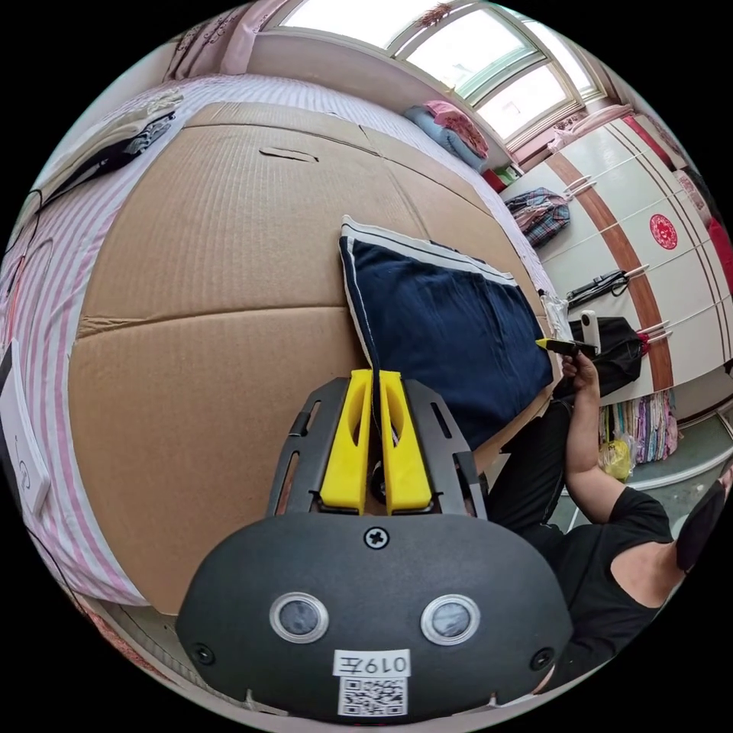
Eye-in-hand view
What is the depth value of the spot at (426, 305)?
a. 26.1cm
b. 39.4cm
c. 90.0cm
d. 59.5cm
b.
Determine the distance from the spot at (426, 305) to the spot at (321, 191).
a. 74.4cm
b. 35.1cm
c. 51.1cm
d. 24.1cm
b.
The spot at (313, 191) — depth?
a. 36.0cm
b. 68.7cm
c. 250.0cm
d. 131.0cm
a.
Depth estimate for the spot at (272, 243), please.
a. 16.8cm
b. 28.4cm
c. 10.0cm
b.
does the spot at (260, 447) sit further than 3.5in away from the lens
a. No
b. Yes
b.
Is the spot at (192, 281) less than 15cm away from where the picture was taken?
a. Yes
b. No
b.
